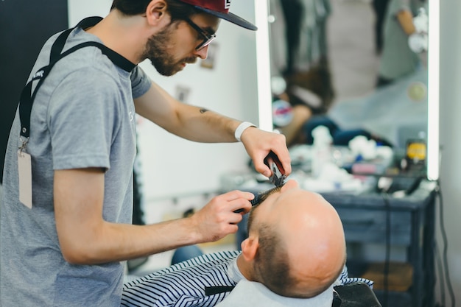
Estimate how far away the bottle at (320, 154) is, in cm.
275.6
